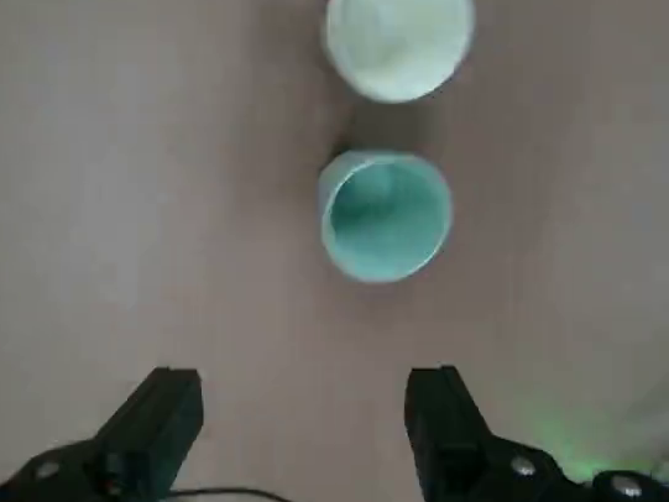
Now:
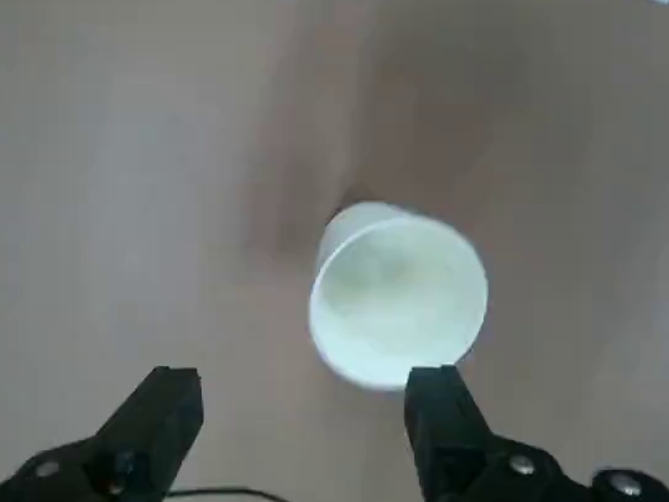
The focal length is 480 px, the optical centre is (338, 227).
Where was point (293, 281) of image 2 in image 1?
[300, 68]
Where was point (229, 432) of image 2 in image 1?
[255, 217]
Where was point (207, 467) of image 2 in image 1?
[238, 253]
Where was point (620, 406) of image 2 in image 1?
[582, 176]
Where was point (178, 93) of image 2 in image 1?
out of view
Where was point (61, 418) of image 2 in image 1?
[105, 213]
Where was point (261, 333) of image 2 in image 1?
[275, 119]
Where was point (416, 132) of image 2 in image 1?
out of view
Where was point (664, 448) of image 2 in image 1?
[619, 213]
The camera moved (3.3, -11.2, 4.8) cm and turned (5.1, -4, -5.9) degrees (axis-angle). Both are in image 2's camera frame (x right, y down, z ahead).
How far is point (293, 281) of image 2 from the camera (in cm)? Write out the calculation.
Match in image 1: (300, 68)
Lens distortion: small
With the camera's turn undone = (300, 68) rotated by (-5.1, 4, 5.9) degrees = (348, 113)
Disparity in y = 113 - 281 = -168 px
Pixels from centre = 113 - 227 = -114 px
Depth = (focal length * move down - pixels from centre * move ahead) / disparity = (480 * (-11.2) - (-114) * 4.8) / (-168) = (-5376 - (-547.2)) / (-168) = -4828.8 / (-168) = 28.7 cm
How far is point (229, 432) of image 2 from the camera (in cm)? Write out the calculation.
Match in image 1: (255, 217)
Lens distortion: small
With the camera's turn undone = (255, 217) rotated by (-5.1, 4, 5.9) degrees = (288, 253)
Disparity in y = 253 - 432 = -179 px
Pixels from centre = 253 - 227 = 26 px
Depth = (focal length * move down - pixels from centre * move ahead) / disparity = (480 * (-11.2) - 26 * 4.8) / (-179) = (-5376 - 124.8) / (-179) = -5500.8 / (-179) = 30.7 cm
